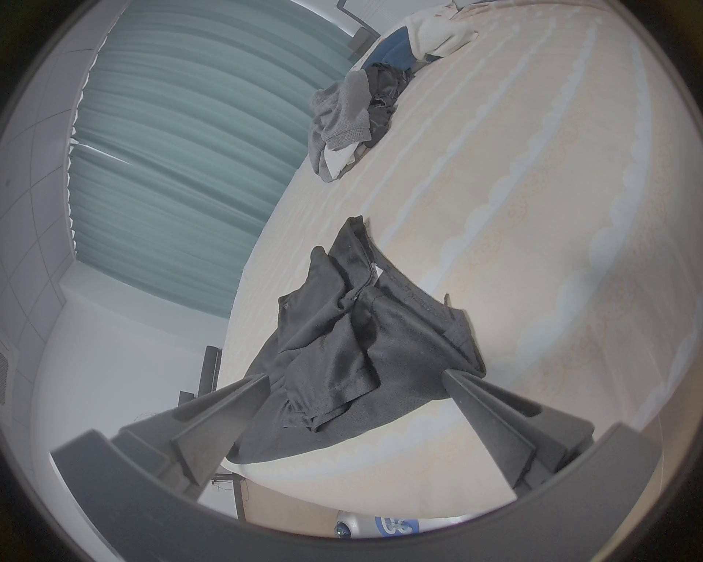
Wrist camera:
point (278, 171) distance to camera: 135cm
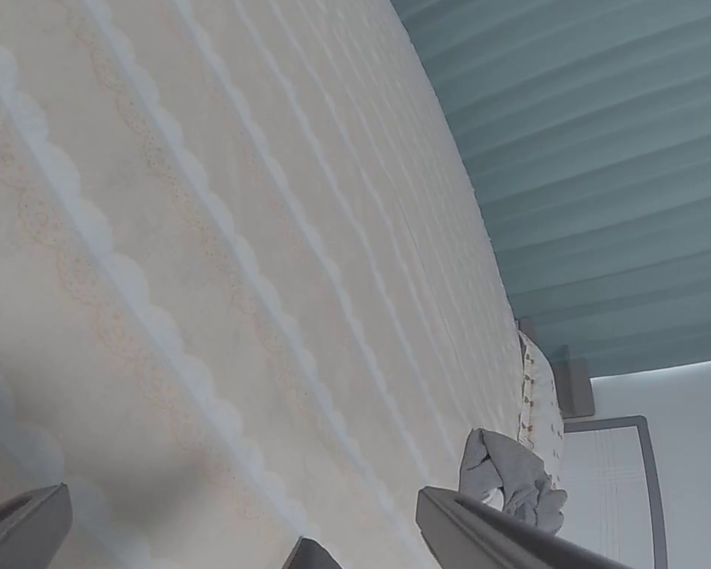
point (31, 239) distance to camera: 11cm
